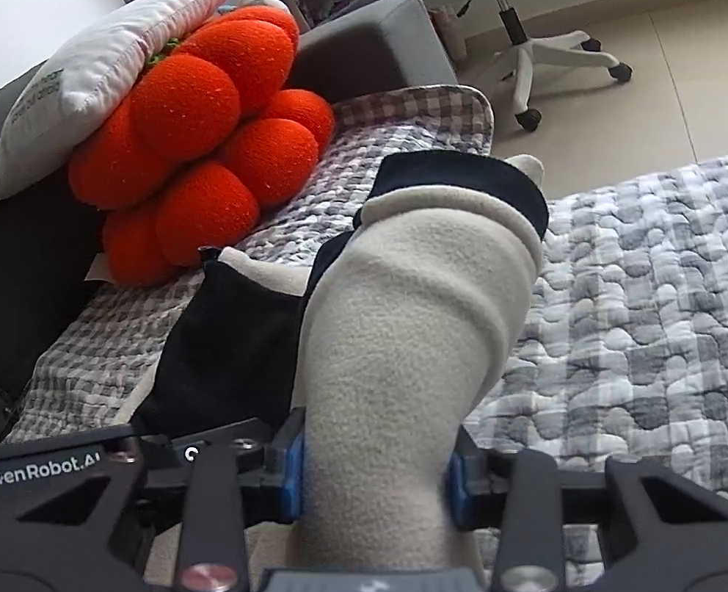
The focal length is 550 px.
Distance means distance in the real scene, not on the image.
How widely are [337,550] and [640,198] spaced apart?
0.321m

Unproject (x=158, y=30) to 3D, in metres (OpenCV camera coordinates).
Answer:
(-0.265, -0.339, 0.606)

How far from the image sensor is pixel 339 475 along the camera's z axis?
110 mm

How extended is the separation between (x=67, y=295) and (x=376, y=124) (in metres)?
0.545

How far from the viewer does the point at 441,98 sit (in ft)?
2.334

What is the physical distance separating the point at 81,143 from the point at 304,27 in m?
1.263

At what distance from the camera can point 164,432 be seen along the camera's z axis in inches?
7.49

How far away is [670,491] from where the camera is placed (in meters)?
0.076

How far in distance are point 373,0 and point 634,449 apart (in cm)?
190.2

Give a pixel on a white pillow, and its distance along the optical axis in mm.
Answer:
[110,53], 548 mm

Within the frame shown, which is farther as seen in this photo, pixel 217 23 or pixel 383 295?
pixel 217 23

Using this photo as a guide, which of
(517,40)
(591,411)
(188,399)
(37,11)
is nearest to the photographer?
(188,399)

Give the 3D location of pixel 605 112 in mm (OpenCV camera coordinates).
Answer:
(636, -481, 1283)

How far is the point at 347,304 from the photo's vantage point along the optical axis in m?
0.129

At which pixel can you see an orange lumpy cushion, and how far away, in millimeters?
(213, 134), 593 millimeters

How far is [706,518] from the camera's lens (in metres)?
0.068

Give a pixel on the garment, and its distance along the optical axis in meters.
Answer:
[418, 317], 0.122 meters

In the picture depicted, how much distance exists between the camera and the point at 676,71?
4.158 feet

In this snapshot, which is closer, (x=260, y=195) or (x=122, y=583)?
(x=122, y=583)

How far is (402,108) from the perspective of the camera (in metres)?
0.741
